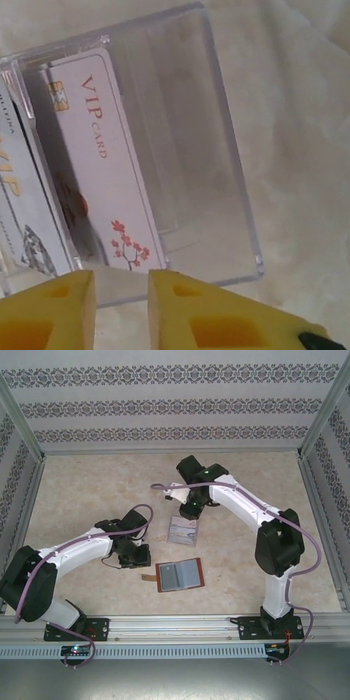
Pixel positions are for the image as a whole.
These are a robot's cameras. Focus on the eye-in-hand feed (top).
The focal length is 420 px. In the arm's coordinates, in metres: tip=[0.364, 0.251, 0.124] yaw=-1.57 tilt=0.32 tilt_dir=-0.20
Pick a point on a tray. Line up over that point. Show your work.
Tray: pixel (196, 124)
Where the gripper would land: (109, 201)
Offset right in the image: about 0.046 m
Offset up in the image: about 0.024 m
Image right, in the arm's axes = (cos(yaw), sin(yaw)) = (cos(-1.57), sin(-1.57)) = (0.001, -1.000)
Image up, in the arm's axes = (-sin(yaw), cos(yaw)) = (1.000, 0.001)
Move = offset right * image right + offset up * image up = 0.046 * (0.001, -1.000) + 0.024 * (1.000, 0.001) = (0.024, -0.046) m
Goal = tip + move = (0.364, 0.251) + (0.024, -0.046) = (0.388, 0.205) m
Length of the move = sqrt(0.024^2 + (-0.046)^2) = 0.052 m
Lined up before the move (within 0.02 m)? 0.052 >= 0.02, so no
